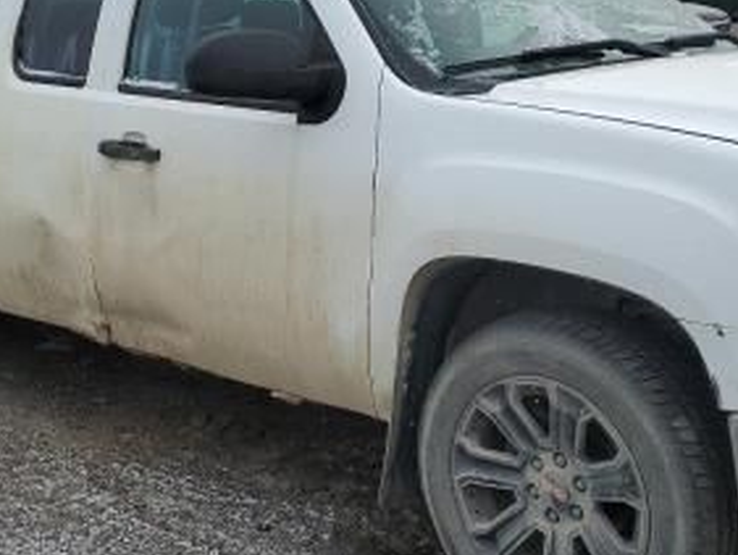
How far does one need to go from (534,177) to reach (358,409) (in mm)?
972

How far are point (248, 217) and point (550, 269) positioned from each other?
41.3 inches

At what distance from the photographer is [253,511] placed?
4.28 m

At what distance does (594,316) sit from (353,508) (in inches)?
54.0

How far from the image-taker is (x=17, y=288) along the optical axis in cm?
484

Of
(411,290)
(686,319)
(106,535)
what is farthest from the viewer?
(106,535)

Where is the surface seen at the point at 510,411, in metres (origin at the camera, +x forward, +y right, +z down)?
(3.35, 0.35, 0.33)

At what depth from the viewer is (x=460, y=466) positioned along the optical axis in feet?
11.4

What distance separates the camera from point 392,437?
11.8ft

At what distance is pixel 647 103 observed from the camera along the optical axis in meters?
3.17

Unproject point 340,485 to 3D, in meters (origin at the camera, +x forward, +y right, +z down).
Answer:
(4.46, -0.09, 0.68)

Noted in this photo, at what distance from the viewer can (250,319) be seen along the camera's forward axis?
394 cm

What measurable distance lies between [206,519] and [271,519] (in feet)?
0.68

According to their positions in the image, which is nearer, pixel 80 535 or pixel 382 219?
pixel 382 219

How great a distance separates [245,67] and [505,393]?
106cm

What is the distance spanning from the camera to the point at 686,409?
303 cm

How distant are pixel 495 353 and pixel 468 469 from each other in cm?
34

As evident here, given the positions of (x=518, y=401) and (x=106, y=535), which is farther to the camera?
(x=106, y=535)

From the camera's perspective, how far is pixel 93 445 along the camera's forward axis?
4919 millimetres

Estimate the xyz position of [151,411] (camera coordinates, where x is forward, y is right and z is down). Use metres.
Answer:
(5.26, -0.84, 0.52)

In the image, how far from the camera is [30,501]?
4.44m

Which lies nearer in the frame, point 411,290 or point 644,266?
point 644,266

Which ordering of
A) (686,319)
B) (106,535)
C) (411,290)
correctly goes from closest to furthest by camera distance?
(686,319)
(411,290)
(106,535)
